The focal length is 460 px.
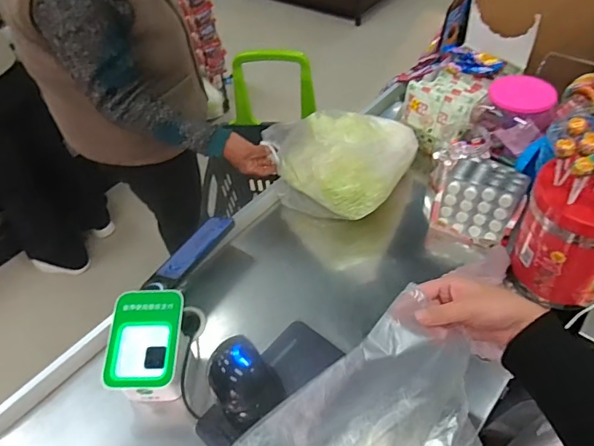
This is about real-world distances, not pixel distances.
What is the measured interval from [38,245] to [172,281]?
58.06 inches

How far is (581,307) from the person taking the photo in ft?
2.402

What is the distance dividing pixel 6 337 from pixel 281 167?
175.3 cm

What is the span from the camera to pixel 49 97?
1.040 metres

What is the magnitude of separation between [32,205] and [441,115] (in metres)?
1.649

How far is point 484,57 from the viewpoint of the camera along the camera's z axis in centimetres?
98.5

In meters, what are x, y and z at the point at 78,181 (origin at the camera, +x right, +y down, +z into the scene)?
(-0.914, -0.172, 1.904)

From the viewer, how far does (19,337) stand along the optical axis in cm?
200.2

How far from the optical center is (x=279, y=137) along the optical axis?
3.140 ft

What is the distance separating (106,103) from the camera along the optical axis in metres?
0.907

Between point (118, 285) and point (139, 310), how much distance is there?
144.8 cm

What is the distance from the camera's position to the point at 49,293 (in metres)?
2.007

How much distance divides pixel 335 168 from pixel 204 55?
1806mm

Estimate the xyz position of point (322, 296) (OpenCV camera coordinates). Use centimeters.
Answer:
(4.6, 13.5, 84.1)

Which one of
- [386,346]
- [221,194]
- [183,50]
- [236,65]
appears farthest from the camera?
[221,194]

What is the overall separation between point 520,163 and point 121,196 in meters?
1.795

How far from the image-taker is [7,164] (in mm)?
1719

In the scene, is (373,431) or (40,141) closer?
(373,431)

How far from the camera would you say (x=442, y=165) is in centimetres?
88.6

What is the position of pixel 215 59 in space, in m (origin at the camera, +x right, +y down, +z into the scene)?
(-0.428, -0.861, 2.402)

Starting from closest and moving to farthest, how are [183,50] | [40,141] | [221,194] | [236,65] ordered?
[183,50] < [236,65] < [221,194] < [40,141]

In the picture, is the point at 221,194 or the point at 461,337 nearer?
the point at 461,337

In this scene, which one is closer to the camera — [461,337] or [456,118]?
[461,337]
